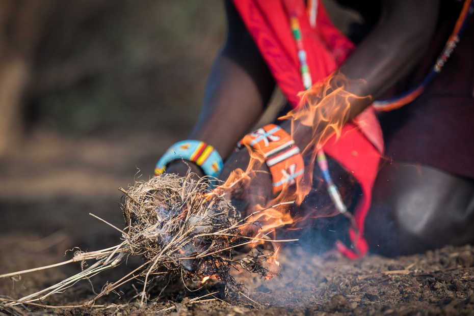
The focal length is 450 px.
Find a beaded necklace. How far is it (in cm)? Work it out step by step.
Position in the image: (308, 85)
Endpoints: (293, 13), (340, 212)
Apparent size = √((340 − 293)² + (212 − 13)²) = 204 px
True size ≈ 28.1 cm
Depth = focal length × true size ÷ apparent size = 450 × 28.1 ÷ 204 = 62.0 cm
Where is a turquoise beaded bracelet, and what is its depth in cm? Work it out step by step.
Position in the image: (192, 155)
Endpoints: (163, 154), (221, 159)
Apparent size = √((221 − 163)² + (159 − 154)²) = 58 px
True size ≈ 7.8 cm
Depth = focal length × true size ÷ apparent size = 450 × 7.8 ÷ 58 = 60.5 cm
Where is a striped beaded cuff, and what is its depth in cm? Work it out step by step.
Position in the image: (277, 154)
Endpoints: (258, 128), (296, 180)
Apparent size = √((296 − 258)² + (180 − 128)²) = 64 px
True size ≈ 7.8 cm
Depth = focal length × true size ÷ apparent size = 450 × 7.8 ÷ 64 = 54.8 cm
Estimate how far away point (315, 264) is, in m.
0.64
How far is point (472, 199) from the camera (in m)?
0.65
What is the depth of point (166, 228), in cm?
50.8
